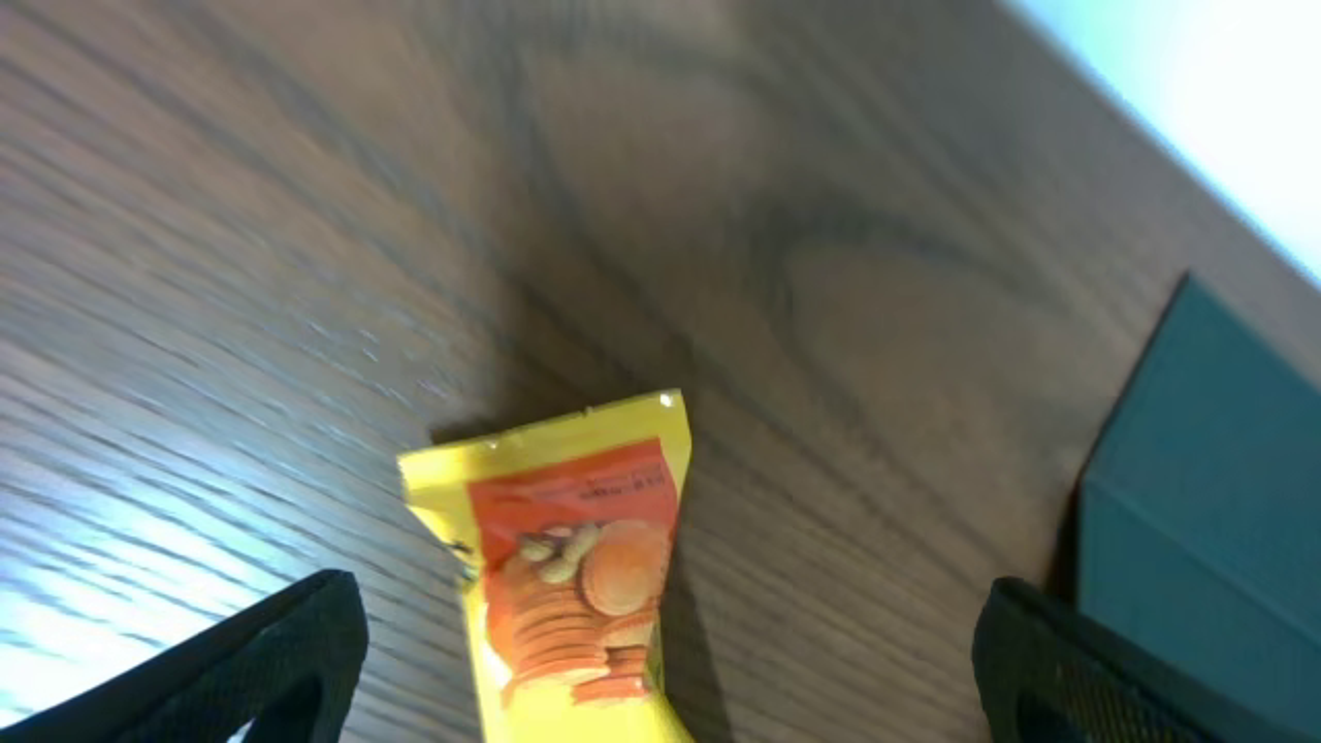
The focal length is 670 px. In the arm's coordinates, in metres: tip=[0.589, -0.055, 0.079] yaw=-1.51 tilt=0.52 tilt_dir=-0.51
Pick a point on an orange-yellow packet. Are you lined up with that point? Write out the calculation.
Orange-yellow packet: pixel (548, 496)
Spot straight below the gripper: (585, 516)
Error right in the picture ≈ -0.008 m
Error up in the picture ≈ 0.003 m
Picture right, in the arm's axes = (cos(yaw), sin(yaw)) = (cos(-1.51), sin(-1.51)) = (0.061, -0.998)
Picture up, in the arm's axes = (-sin(yaw), cos(yaw)) = (0.998, 0.061)
Move = error right × picture right + error up × picture up = -0.008 × (0.061, -0.998) + 0.003 × (0.998, 0.061) = (0.003, 0.008) m
Target = tip + move = (0.589, -0.055) + (0.003, 0.008) = (0.592, -0.047) m
Length of the move = √(0.003² + 0.008²) = 0.009 m
Lined up (within 0.02 m)? 0.009 < 0.02, so yes
